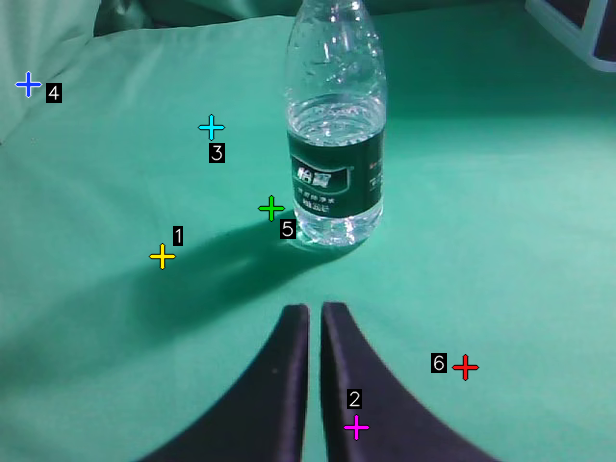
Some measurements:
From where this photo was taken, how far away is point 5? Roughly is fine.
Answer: 14 in
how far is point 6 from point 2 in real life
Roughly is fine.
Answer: 8 in
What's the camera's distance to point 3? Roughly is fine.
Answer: 18 in
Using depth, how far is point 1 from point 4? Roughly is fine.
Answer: 13 in
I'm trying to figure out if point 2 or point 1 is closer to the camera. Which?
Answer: Point 2
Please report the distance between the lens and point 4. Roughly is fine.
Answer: 21 in
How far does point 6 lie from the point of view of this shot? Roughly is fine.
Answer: 10 in
